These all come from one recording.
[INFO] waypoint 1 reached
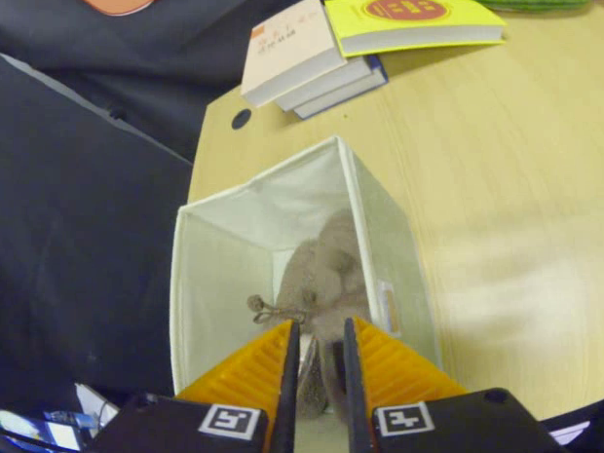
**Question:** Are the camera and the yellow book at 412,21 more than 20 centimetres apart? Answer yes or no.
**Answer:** Yes.

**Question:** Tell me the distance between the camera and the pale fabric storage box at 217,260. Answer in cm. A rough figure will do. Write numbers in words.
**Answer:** Thirty-four centimetres.

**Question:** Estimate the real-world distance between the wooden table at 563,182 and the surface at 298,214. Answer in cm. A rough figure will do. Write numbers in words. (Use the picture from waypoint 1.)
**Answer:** Thirty centimetres.

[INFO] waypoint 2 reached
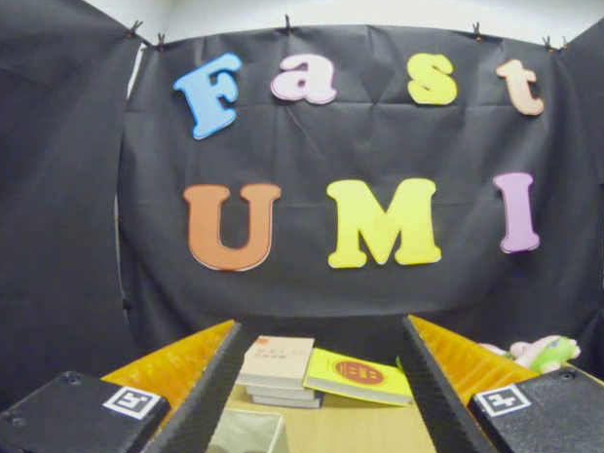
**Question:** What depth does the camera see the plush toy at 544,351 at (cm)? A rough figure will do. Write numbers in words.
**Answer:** Sixty centimetres.

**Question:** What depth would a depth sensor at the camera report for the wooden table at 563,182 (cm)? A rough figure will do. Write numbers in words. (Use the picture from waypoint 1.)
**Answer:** Twenty-six centimetres.

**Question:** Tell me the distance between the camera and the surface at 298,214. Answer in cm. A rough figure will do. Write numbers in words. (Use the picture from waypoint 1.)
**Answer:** Thirty-three centimetres.

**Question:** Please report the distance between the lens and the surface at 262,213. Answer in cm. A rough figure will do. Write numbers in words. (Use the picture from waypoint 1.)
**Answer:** Thirty-three centimetres.

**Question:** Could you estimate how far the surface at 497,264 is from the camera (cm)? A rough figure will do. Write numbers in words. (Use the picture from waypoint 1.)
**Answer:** Twenty-nine centimetres.

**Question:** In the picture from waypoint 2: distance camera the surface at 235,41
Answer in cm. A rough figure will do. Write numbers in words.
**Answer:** One hundred fifteen centimetres.

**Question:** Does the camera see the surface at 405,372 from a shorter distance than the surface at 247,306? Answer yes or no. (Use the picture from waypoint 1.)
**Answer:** Yes.

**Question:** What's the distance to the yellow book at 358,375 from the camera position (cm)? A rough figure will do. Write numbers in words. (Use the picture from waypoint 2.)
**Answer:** Sixty-six centimetres.

